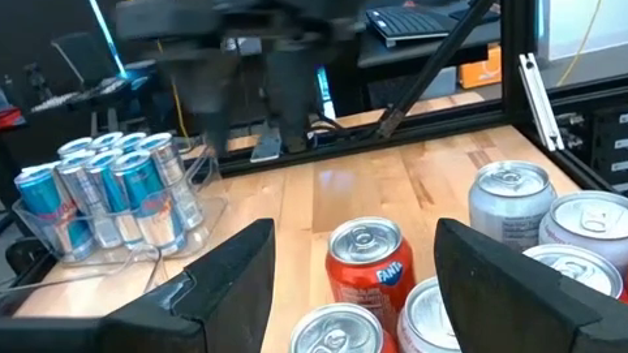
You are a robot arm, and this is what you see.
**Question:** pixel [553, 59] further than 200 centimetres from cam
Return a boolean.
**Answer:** true

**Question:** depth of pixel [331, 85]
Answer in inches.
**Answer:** 42.1 inches

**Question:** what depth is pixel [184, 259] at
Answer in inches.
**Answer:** 21.9 inches

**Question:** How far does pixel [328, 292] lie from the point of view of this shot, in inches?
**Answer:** 17.6 inches

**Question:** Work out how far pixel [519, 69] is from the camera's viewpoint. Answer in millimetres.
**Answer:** 645 millimetres

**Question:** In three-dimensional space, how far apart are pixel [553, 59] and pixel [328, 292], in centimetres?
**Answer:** 321.7 centimetres

